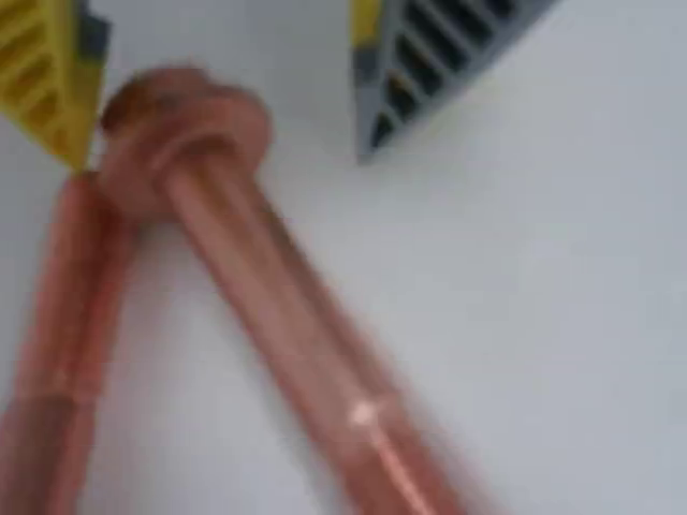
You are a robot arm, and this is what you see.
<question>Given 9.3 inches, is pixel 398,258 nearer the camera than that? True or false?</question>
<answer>True.</answer>
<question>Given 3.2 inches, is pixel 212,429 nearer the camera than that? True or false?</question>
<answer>False.</answer>
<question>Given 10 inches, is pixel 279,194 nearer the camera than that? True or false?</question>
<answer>True.</answer>
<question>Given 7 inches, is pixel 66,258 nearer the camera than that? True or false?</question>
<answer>True.</answer>
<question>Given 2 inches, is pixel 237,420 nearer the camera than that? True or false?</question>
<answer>False.</answer>
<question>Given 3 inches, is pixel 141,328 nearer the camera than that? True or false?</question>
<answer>False.</answer>
